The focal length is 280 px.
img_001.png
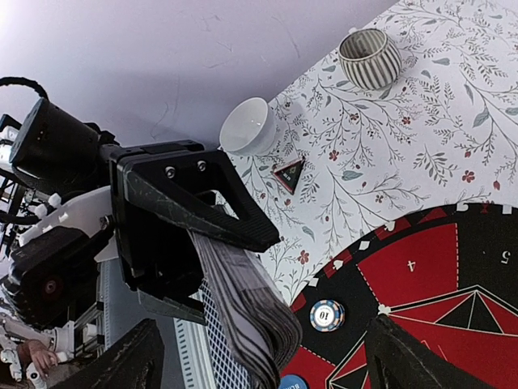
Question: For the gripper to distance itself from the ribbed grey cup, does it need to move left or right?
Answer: left

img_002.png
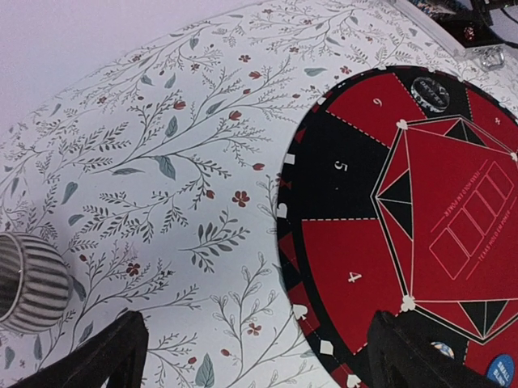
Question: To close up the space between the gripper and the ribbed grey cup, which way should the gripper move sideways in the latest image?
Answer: left

